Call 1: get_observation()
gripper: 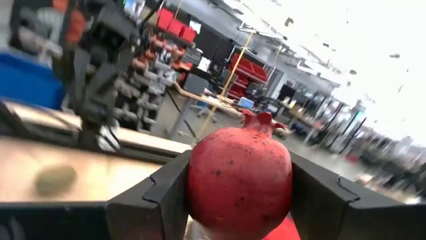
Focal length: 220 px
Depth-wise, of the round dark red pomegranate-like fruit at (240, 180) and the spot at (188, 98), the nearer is the round dark red pomegranate-like fruit at (240, 180).
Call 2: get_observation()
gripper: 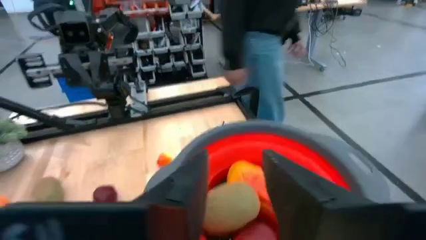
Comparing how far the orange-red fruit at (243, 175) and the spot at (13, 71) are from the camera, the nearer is the orange-red fruit at (243, 175).
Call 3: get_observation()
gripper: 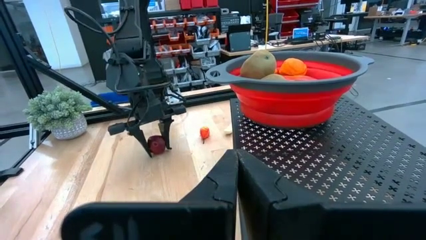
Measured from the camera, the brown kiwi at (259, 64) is 0.3 meters away.
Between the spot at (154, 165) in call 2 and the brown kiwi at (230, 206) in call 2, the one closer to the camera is the brown kiwi at (230, 206) in call 2.
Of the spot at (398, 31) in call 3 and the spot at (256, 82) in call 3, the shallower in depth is the spot at (256, 82) in call 3.
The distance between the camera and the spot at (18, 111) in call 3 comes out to 3.0 meters.
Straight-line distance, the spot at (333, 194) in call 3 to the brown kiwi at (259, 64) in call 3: 0.2 meters.
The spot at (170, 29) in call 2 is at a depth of 2.1 meters.
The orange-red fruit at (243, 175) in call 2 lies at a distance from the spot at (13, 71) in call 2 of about 3.9 meters.
